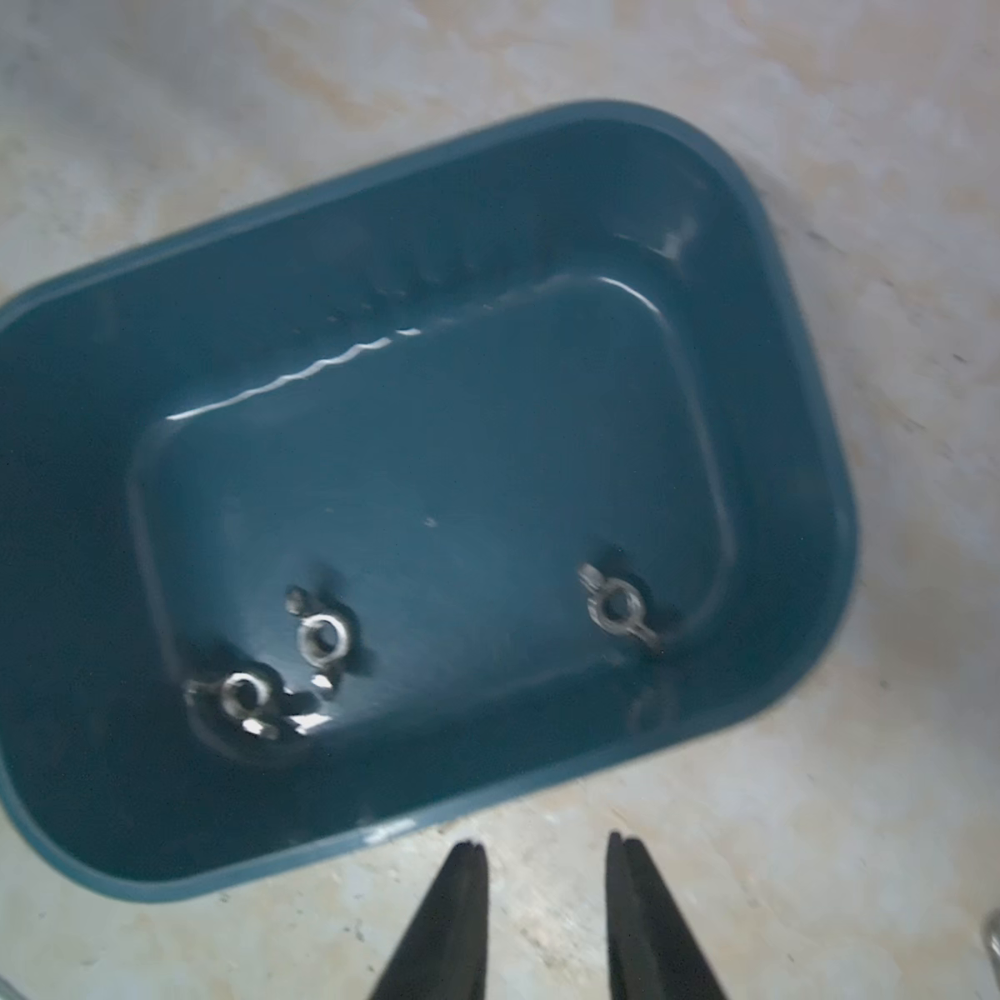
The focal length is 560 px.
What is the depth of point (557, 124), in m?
0.156
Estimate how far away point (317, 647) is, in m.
0.210
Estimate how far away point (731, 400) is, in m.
0.202
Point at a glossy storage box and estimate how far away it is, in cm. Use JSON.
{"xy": [457, 377], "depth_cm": 21.6}
